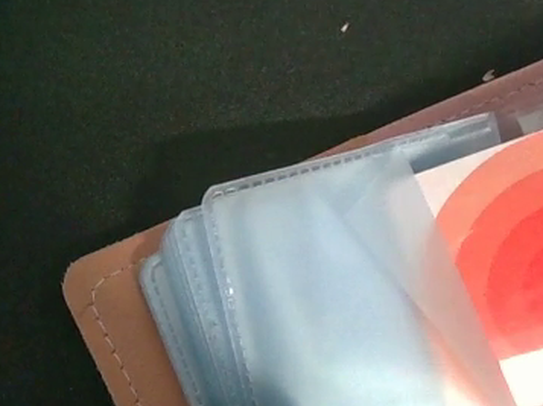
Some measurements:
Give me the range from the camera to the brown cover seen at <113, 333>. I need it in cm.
Approximately 9.1 cm
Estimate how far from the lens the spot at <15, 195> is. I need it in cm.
Approximately 9.0 cm
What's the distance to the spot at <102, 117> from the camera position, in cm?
Approximately 9.6 cm
